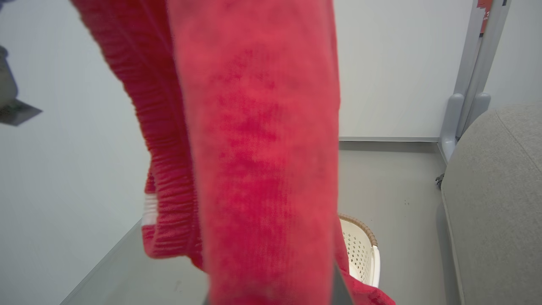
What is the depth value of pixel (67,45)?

0.501 metres

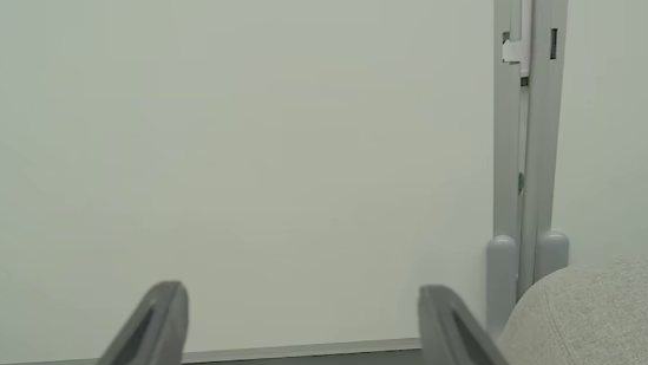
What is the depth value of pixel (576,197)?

0.776 metres

